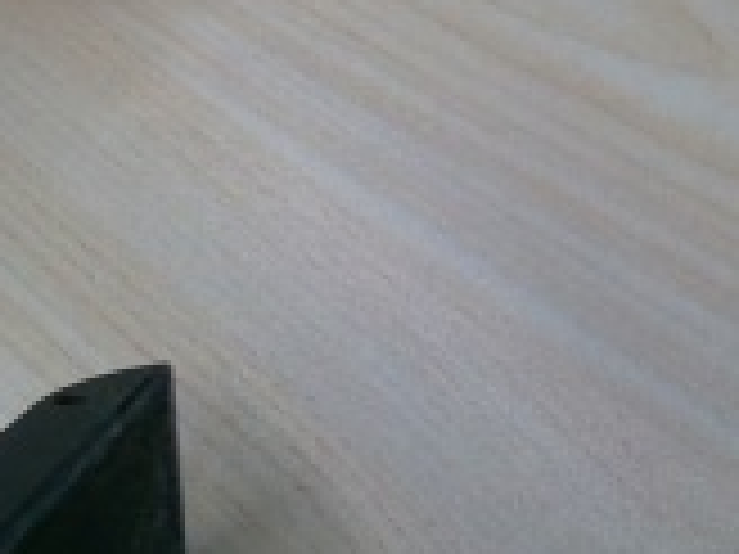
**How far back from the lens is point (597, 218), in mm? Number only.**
121

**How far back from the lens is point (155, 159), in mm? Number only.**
132

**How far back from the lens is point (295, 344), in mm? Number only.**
115

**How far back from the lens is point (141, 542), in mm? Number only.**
84

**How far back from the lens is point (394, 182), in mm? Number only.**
127

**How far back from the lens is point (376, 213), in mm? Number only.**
124

